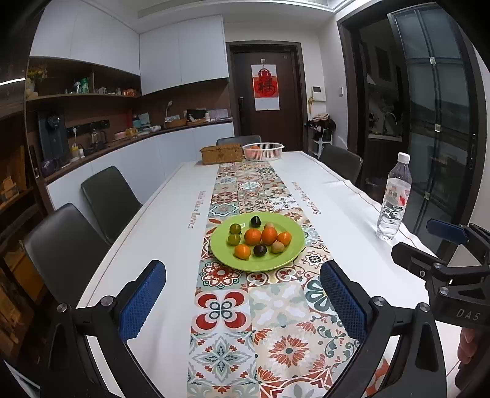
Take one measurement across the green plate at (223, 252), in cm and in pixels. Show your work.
True size ~ 21.4 cm
Opposite edges: (210, 245), (303, 238)
Size in pixels = sqrt((303 - 210)**2 + (245 - 238)**2) = 93 px
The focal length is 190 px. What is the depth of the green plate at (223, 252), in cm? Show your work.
Depth = focal length * true size / size in pixels = 190 * 21.4 / 93 = 43.7 cm
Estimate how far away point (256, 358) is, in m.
0.20
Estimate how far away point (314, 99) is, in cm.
203.7
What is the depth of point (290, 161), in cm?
106.3
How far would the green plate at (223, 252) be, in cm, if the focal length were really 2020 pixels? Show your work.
Depth = focal length * true size / size in pixels = 2020 * 21.4 / 93 = 464.8 cm
